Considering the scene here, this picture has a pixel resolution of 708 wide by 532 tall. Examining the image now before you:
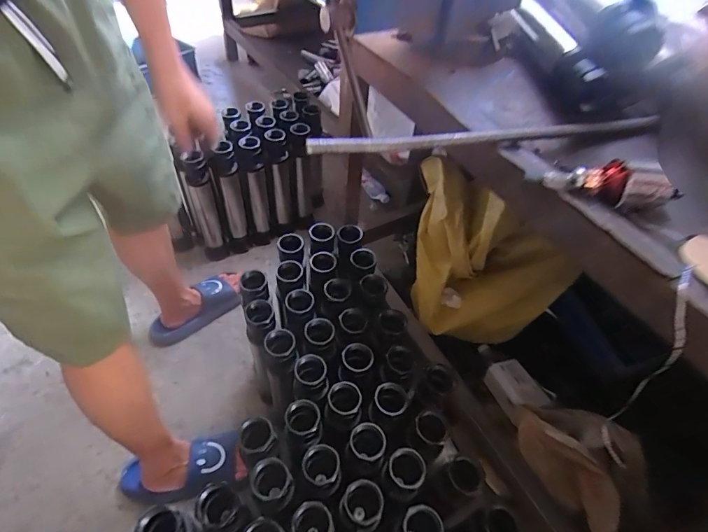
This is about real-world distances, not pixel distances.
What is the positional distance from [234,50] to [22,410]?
6.272 ft

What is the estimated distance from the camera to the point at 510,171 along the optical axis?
0.506 meters

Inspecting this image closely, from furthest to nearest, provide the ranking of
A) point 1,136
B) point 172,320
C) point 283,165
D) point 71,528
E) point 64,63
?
point 283,165, point 172,320, point 71,528, point 64,63, point 1,136

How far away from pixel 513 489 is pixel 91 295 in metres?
0.777

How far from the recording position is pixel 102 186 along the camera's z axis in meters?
0.568

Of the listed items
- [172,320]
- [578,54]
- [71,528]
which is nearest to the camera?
[578,54]

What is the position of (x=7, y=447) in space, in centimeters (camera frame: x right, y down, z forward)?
(-78.1, 40.9, 92.7)

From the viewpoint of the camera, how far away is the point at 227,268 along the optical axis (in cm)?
127.2

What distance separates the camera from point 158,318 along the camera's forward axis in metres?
1.115

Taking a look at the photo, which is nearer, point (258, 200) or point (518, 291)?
point (518, 291)

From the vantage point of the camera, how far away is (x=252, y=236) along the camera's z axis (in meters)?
1.320

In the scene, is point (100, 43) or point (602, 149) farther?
point (602, 149)

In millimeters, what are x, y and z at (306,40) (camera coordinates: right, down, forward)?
(-251, -1179, 2154)

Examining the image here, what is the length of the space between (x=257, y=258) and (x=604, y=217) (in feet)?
3.383

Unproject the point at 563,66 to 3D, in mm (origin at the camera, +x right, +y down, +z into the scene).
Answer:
(300, -286, 588)

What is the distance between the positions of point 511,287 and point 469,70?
0.483m

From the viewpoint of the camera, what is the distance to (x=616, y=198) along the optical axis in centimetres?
45.5

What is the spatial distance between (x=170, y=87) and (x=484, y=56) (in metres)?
0.469

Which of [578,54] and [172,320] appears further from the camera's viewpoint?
[172,320]

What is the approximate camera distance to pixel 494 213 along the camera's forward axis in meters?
0.958

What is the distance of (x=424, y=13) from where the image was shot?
0.603m

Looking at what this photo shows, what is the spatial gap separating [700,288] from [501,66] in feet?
1.439

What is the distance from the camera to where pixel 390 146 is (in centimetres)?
48.0
